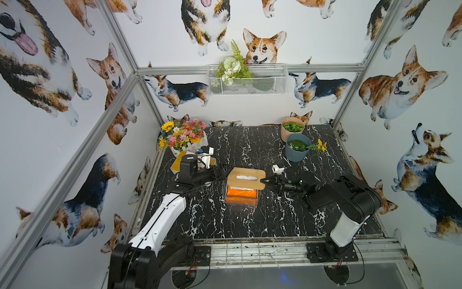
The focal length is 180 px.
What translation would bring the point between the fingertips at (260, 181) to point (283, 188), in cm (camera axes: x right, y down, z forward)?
9.1, 2.0, -4.4
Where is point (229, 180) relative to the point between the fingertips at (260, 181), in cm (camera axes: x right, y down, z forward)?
-14.0, -0.5, 0.0
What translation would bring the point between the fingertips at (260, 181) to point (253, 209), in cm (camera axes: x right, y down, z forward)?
-3.0, 15.5, 6.9
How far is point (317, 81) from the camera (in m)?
1.027
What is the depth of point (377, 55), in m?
0.875
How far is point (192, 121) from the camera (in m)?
1.007
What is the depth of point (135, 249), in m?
0.414
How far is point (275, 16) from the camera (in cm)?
78.6
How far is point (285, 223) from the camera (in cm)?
83.6
